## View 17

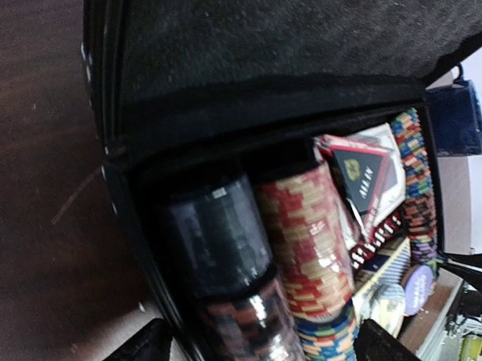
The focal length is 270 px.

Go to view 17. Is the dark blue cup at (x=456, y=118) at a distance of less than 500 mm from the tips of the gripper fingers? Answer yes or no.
Yes

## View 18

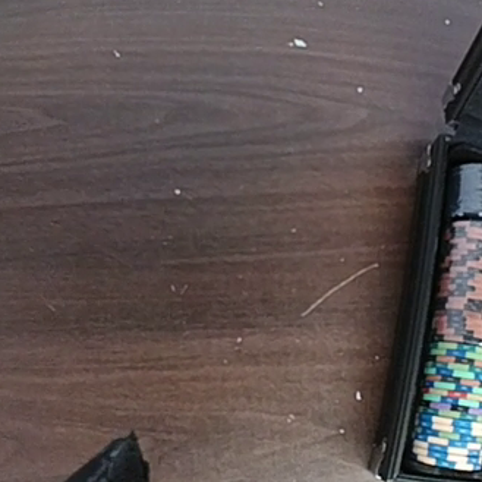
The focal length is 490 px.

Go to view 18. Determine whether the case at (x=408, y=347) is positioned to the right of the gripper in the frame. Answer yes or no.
Yes

